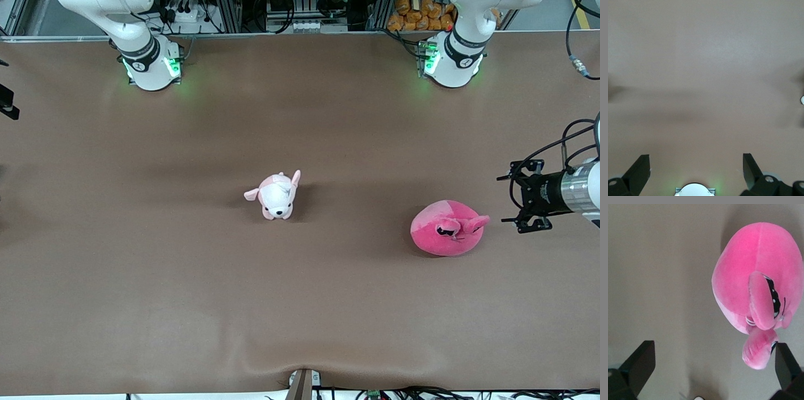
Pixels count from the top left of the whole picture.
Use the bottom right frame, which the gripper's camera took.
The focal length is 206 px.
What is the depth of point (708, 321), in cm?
47.1
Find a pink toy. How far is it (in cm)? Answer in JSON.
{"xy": [761, 280], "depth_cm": 21.6}
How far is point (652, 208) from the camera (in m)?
0.403
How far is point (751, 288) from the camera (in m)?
0.214
